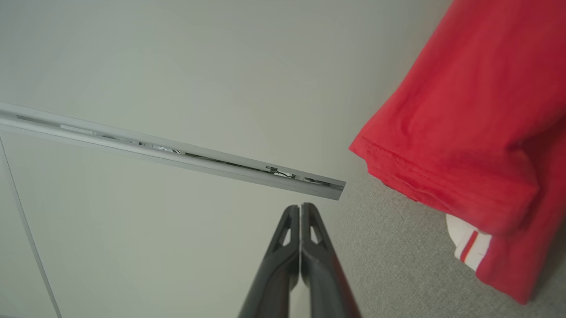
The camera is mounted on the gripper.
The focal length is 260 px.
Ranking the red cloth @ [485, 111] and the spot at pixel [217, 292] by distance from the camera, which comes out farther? the spot at pixel [217, 292]
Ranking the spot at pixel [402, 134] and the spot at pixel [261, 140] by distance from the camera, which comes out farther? the spot at pixel [261, 140]
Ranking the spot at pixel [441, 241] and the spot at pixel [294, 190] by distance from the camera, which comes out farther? the spot at pixel [294, 190]
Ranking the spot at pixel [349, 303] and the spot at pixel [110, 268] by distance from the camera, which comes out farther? the spot at pixel [110, 268]
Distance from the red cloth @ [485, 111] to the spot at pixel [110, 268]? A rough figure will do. approx. 117 cm
